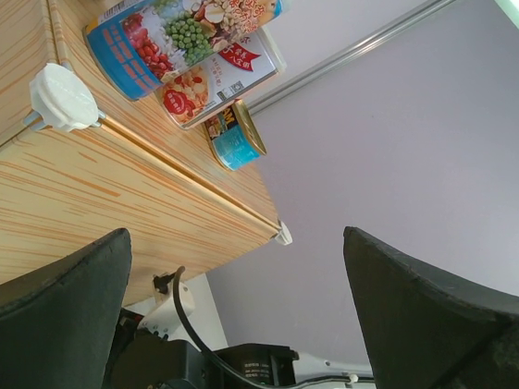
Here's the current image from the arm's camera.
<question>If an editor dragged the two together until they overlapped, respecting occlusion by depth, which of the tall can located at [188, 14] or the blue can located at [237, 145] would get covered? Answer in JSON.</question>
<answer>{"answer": "the blue can"}</answer>
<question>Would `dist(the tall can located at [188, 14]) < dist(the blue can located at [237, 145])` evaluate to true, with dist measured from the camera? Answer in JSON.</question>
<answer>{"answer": "yes"}</answer>
